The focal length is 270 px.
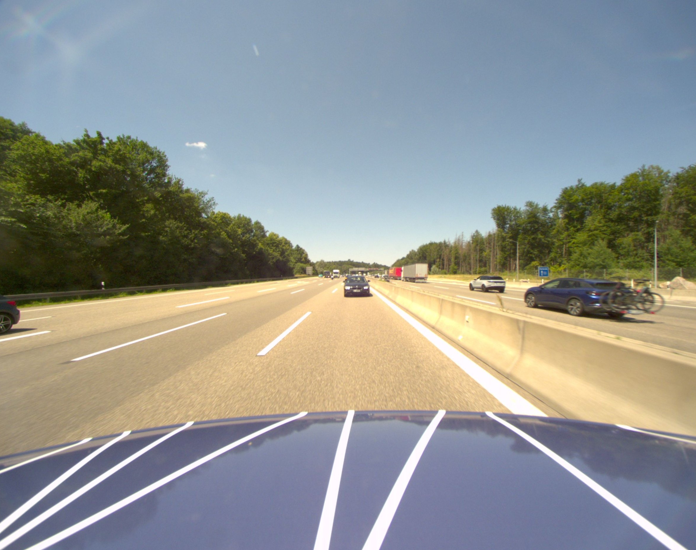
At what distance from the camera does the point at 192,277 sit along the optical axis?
136ft

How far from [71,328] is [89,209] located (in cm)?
2140

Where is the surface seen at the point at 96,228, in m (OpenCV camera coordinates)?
(-23.70, -4.40, 25.65)

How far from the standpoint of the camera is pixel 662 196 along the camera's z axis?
5403 cm

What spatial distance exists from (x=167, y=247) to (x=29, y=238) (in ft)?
50.2

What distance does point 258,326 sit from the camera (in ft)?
29.1

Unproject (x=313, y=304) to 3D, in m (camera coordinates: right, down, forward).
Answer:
(-1.93, 1.65, 15.11)

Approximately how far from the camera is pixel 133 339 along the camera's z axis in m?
7.54

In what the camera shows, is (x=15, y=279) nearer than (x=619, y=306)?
No

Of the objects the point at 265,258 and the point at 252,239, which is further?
the point at 265,258

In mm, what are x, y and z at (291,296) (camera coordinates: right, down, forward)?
(-4411, 1663, 20842)

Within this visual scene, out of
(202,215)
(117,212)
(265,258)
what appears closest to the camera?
(117,212)

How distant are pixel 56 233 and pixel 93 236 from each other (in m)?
3.16

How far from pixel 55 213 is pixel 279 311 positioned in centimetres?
2479

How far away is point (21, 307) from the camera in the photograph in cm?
858

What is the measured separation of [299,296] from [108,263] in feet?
73.5

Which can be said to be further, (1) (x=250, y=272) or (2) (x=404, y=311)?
(1) (x=250, y=272)

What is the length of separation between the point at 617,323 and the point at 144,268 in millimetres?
41012

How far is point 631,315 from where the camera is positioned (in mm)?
8759

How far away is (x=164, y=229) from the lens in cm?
4038

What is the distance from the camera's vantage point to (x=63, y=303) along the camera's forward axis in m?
18.2

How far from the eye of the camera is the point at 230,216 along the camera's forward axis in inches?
2147

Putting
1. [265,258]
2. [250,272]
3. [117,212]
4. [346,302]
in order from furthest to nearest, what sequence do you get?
[265,258]
[250,272]
[117,212]
[346,302]
